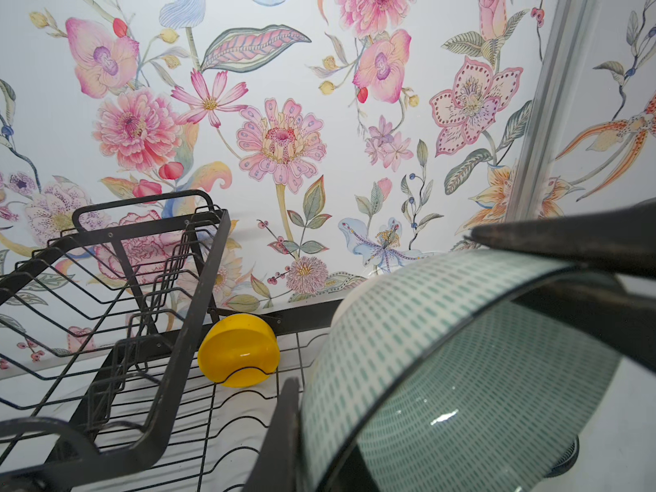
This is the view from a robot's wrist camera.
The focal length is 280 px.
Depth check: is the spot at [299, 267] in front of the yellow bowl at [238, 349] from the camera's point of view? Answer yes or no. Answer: No
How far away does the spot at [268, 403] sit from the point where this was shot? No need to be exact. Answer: 37 cm, roughly.
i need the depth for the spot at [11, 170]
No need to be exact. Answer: It's about 37 cm away.
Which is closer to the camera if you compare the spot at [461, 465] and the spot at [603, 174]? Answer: Looks like the spot at [461, 465].
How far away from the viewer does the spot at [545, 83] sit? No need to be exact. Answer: Around 51 cm.
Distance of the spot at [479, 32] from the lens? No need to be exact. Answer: The spot at [479, 32] sits about 46 cm away.
